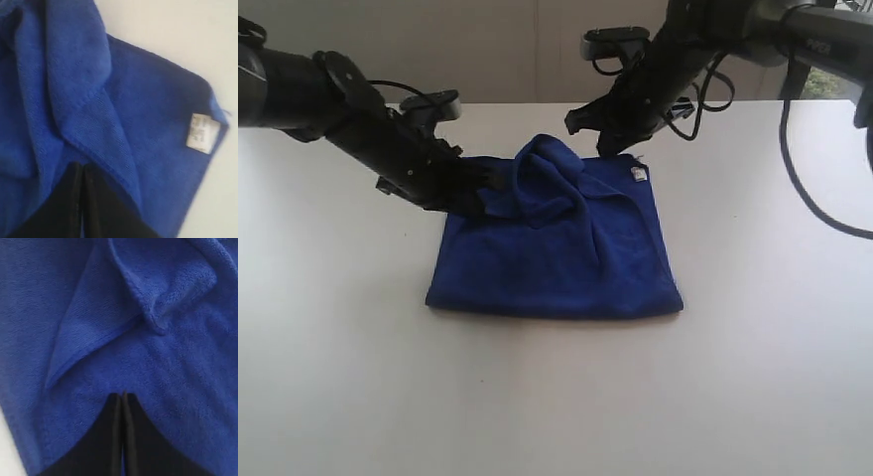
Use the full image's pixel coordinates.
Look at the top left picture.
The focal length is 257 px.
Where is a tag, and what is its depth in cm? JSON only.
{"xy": [199, 133], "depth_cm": 19.6}
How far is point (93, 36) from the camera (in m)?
0.191
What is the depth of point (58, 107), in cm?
19.1
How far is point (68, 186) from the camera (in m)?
0.092
